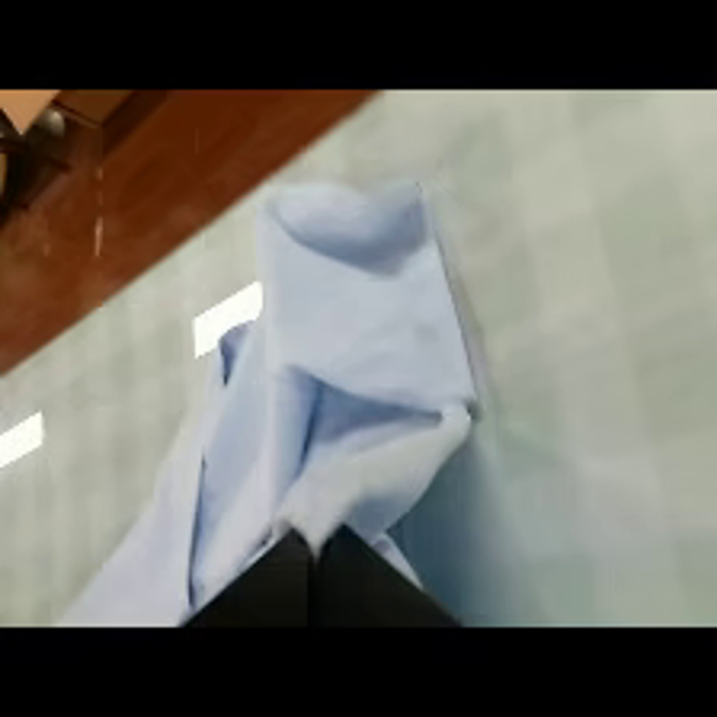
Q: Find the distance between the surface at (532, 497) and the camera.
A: Close to 14.5 inches.
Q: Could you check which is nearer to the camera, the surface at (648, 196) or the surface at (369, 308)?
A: The surface at (648, 196) is nearer.
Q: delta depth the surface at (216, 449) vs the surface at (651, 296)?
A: 6.3 inches behind.
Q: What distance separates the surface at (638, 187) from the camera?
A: It's roughly 13.8 inches from the lens.
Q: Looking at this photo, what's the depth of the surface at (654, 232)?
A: About 13.5 inches.
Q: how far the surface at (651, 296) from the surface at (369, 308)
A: My estimate is 6.2 inches.
